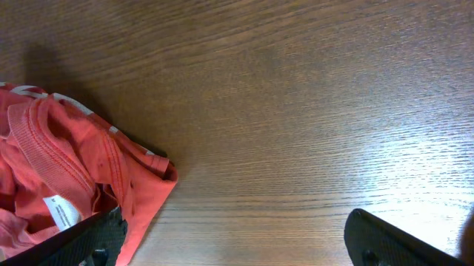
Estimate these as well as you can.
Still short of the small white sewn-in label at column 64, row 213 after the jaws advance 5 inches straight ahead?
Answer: No
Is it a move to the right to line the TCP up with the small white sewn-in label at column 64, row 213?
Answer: No
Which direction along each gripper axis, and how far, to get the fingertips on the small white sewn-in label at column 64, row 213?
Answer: Left by 5.3 inches, then down by 2.6 inches, then forward by 2.8 inches
